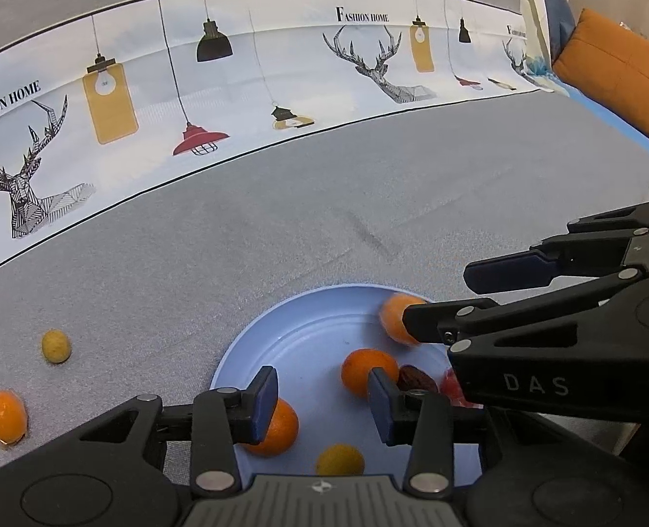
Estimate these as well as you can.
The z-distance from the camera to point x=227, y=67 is 19.1 inches.
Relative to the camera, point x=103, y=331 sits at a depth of 10.1 inches.
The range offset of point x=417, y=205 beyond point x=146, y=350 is 5.5 inches.
